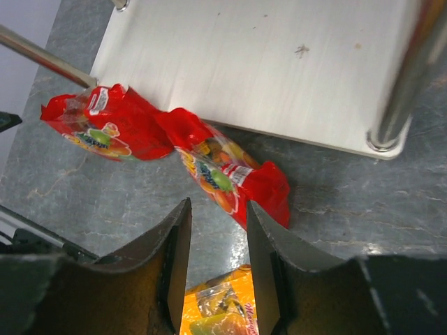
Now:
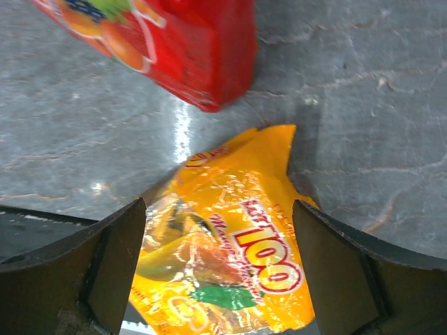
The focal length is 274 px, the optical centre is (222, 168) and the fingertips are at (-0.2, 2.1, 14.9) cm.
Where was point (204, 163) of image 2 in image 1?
[249, 270]
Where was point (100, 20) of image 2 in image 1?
[216, 188]
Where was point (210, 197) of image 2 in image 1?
[248, 291]
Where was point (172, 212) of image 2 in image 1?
[224, 294]
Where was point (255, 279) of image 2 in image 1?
out of view
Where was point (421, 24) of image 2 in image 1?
[389, 221]
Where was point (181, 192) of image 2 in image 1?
[233, 283]
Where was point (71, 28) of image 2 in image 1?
[201, 186]
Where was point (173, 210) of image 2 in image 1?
[225, 293]
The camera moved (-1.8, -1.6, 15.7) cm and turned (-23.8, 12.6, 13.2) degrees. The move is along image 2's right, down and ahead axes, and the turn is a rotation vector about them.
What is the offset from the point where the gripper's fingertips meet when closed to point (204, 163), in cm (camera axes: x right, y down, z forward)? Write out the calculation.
In image 1: (249, 270)
Lens distortion: small, but there's too little parallax to triangulate reliably
Depth by eye ≈ 17.3 cm
Right of the camera = (x − centre x) × depth ÷ focal length = (204 − 222) × 17.3 ÷ 274 = -1.1 cm
Down from the camera = (y − centre y) × depth ÷ focal length = (163 − 168) × 17.3 ÷ 274 = -0.3 cm
Offset = (right, down, depth) − fingertips = (-1.1, -0.3, 17.3) − (-0.2, 2.1, 14.9) = (-0.9, -2.4, 2.4) cm
If I closed now, would that point be between the fingertips? no
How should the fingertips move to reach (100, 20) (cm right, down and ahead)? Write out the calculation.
In image 1: (216, 188)
Lens distortion: too large to triangulate
Depth by eye ≈ 15.5 cm
Right of the camera ≈ -7.0 cm
Down from the camera ≈ -8.5 cm
Offset = (right, down, depth) − fingertips = (-7.0, -8.5, 15.5) − (-0.2, 2.1, 14.9) = (-6.8, -10.6, 0.6) cm
If I closed now, would that point be between the fingertips? no
